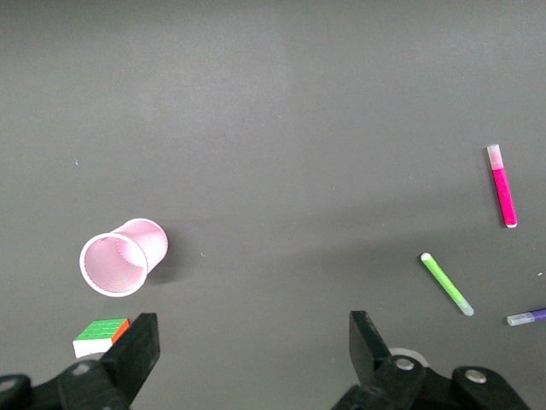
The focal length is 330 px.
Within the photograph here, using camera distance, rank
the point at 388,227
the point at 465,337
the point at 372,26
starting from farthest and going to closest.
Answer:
the point at 465,337, the point at 388,227, the point at 372,26

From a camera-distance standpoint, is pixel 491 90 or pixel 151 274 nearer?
pixel 491 90

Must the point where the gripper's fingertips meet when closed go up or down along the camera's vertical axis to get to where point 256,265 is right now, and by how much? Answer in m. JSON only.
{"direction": "down", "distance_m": 0.029}

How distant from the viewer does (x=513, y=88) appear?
1.543ft

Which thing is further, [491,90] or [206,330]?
[206,330]

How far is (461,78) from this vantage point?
1.538ft

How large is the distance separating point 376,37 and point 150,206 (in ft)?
1.37

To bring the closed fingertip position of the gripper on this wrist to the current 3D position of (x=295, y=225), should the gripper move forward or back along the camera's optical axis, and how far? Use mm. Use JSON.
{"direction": "forward", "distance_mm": 355}

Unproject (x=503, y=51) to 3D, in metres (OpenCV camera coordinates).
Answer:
(0.321, -0.220, 0.461)

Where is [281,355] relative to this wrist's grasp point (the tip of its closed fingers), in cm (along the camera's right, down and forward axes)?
(2.1, 19.1, 40.4)

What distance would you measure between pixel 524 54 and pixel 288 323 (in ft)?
1.75

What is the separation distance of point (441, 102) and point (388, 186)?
0.461 ft

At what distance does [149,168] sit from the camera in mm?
506

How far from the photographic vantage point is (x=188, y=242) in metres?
0.53

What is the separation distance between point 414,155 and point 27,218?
613mm

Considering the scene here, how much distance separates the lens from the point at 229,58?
470 mm

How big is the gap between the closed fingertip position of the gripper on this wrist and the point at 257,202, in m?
0.36

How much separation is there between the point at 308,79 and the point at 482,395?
0.45 m

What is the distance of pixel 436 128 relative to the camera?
48.4 centimetres

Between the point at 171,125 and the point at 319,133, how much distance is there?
22.0cm

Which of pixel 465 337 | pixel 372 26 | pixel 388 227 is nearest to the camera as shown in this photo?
pixel 372 26

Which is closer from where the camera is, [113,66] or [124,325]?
[113,66]

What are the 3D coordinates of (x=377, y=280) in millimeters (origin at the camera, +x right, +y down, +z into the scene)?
(165, 117, 535)

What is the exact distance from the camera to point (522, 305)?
538mm

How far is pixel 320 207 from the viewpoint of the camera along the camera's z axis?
0.51m

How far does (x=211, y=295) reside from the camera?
0.55m

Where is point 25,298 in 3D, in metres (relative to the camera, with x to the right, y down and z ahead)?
(-0.424, 0.152, 0.555)
